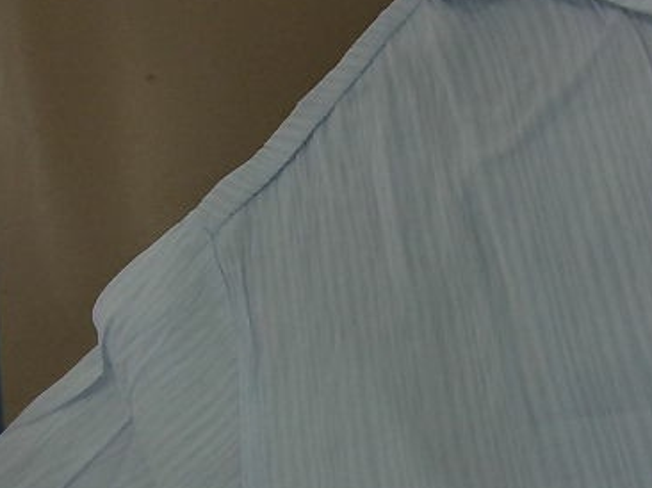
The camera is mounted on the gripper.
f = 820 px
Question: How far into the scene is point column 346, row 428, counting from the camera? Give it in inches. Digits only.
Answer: 12.3

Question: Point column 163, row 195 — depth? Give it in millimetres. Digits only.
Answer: 381

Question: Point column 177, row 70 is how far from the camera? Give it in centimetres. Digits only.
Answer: 39.0

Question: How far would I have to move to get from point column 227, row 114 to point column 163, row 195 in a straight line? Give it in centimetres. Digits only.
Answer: 4.8

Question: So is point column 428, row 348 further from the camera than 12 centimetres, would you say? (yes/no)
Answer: yes

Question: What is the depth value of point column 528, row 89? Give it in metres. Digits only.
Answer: 0.299

